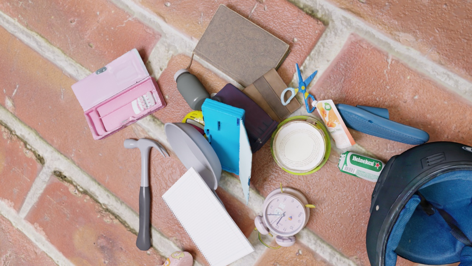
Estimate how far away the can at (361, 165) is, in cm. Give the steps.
Edges: (339, 158), (381, 172)
Actual size ≈ 10.2 cm
Size in pixels = sqrt((381 - 339)^2 + (172 - 158)^2) = 44 px
Focal length ≈ 340 px
Depth = focal length * actual size / size in pixels = 340 * 10.2 / 44 = 78.8 cm
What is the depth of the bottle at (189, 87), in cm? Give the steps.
Edges: (175, 73), (201, 108)
Actual size ≈ 11.4 cm
Size in pixels = sqrt((201 - 175)^2 + (108 - 73)^2) = 44 px
Depth = focal length * actual size / size in pixels = 340 * 11.4 / 44 = 88.1 cm
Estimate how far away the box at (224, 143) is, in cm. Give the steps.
Edges: (228, 105), (246, 203)
Actual size ≈ 22.8 cm
Size in pixels = sqrt((246 - 228)^2 + (203 - 105)^2) = 100 px
Depth = focal length * actual size / size in pixels = 340 * 22.8 / 100 = 77.5 cm
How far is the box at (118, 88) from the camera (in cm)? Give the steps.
Edges: (84, 114), (153, 77)
Actual size ≈ 21.7 cm
Size in pixels = sqrt((153 - 84)^2 + (114 - 77)^2) = 78 px
Depth = focal length * actual size / size in pixels = 340 * 21.7 / 78 = 94.6 cm
